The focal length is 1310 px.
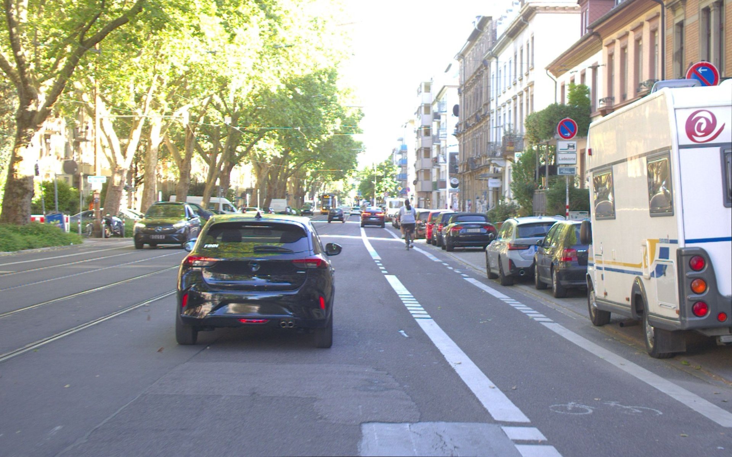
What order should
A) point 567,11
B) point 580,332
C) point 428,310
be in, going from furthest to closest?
point 567,11 → point 428,310 → point 580,332

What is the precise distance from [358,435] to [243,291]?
179 inches

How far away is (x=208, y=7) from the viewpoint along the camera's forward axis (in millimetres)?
51220

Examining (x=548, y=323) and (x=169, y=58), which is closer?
(x=548, y=323)

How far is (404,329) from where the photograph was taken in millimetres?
16918

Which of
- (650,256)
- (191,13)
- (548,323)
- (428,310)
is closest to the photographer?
(650,256)

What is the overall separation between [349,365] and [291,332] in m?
1.30

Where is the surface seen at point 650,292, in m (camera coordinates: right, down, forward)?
(3.11, 0.73, 14.13)

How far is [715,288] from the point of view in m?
12.3

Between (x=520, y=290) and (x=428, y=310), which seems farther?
(x=520, y=290)

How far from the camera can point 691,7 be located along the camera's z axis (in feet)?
127

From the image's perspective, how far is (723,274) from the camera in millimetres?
12203

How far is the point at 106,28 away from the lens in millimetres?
51129

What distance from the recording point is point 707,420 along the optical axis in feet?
32.9

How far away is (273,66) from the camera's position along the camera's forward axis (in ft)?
247

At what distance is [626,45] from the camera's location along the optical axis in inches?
1909

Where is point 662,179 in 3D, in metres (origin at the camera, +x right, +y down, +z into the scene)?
(3.07, -0.46, 13.44)

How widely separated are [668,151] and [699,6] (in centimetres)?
2632

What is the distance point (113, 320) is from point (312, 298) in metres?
4.76

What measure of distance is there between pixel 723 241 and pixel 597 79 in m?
43.5

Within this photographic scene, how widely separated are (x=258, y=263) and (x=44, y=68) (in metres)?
37.4

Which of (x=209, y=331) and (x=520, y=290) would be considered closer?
(x=209, y=331)

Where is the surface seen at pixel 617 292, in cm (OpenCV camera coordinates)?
(317, 86, 1633)
